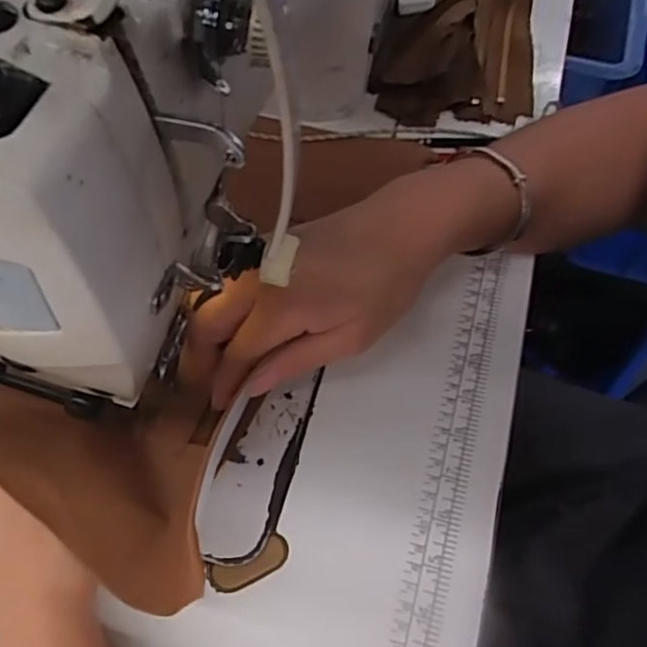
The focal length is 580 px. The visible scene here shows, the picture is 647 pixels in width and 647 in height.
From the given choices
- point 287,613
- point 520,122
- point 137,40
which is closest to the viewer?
point 137,40

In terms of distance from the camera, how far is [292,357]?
29.6 centimetres

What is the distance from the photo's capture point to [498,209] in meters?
0.340

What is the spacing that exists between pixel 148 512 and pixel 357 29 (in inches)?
13.00

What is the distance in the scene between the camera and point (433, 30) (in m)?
0.483

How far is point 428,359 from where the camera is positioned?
363 millimetres

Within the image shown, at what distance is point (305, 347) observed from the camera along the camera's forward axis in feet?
0.967

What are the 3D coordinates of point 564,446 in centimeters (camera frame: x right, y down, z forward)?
(21.2, 11.4, 54.2)

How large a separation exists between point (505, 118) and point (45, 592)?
443 millimetres

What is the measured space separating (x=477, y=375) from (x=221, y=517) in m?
0.173

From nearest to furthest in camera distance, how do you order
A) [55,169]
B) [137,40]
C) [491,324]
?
[55,169]
[137,40]
[491,324]

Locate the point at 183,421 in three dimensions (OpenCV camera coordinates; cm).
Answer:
(-8.0, 5.7, 32.0)

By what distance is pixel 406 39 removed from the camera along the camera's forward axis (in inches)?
18.94

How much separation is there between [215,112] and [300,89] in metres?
0.271

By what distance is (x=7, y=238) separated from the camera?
134mm

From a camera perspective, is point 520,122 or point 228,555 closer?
point 228,555

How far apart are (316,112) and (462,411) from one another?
0.247 m

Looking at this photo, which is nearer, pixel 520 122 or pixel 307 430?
pixel 307 430

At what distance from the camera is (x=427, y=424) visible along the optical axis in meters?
0.340

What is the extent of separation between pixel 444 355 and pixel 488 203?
88 millimetres

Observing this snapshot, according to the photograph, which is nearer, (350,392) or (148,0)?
(148,0)

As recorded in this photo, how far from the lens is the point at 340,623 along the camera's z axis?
275 millimetres

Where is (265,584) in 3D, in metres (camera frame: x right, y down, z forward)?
(-0.029, 0.134, 0.281)
